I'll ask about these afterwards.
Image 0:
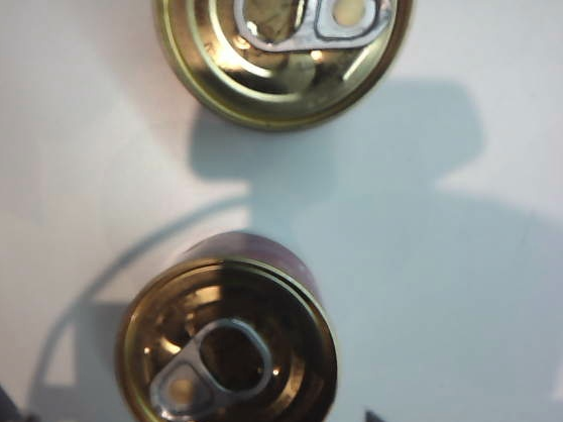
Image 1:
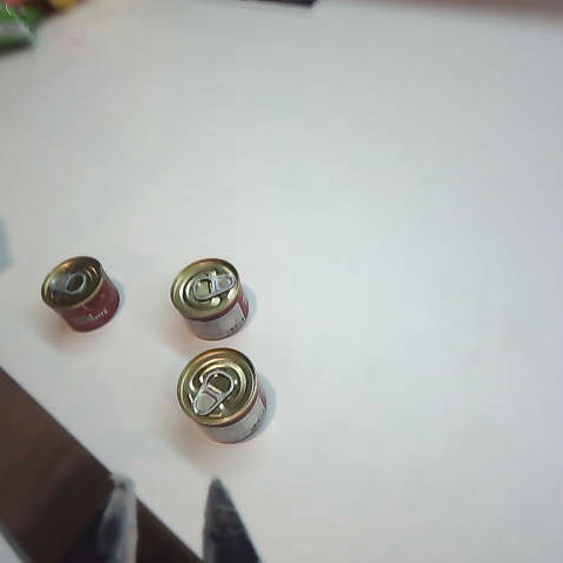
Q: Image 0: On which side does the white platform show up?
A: Left.
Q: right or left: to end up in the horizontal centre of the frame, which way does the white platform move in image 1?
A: Left.
